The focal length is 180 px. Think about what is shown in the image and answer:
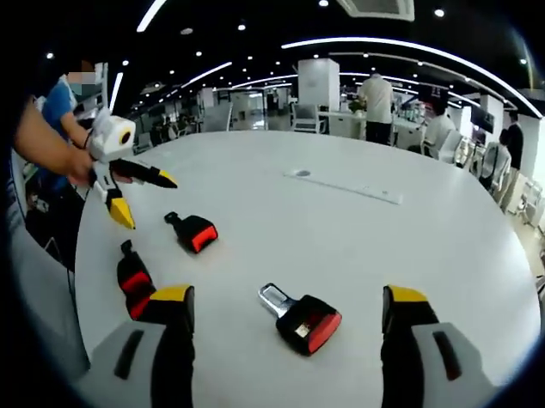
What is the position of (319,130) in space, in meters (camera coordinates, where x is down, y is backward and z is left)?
(-1.232, -2.770, -0.765)

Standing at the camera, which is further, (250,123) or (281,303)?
(250,123)

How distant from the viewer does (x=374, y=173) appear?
45.0 cm

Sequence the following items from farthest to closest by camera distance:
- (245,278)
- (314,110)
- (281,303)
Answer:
1. (314,110)
2. (245,278)
3. (281,303)

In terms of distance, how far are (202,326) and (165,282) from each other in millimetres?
92

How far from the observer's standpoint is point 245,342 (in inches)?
5.44

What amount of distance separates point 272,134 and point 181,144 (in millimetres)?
686

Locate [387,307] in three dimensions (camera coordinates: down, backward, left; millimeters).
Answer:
(57, -74, -63)

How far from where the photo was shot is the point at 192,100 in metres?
5.459

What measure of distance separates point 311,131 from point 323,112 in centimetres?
61.0

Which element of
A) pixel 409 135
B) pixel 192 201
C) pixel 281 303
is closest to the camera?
pixel 281 303

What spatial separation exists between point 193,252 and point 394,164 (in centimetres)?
64.9

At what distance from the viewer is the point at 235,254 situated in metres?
0.245

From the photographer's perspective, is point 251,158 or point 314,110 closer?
point 251,158

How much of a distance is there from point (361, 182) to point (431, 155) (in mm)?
2121

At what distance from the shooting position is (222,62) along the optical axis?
4.435 metres

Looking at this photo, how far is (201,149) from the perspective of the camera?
0.885 m

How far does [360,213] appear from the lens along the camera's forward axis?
30.2 centimetres

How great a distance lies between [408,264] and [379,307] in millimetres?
85

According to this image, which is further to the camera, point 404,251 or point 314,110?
point 314,110

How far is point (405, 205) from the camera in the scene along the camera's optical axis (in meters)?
0.308

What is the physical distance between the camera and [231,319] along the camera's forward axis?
6.35 inches

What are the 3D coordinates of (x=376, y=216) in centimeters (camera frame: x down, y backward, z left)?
(2.1, -29.1, -18.7)
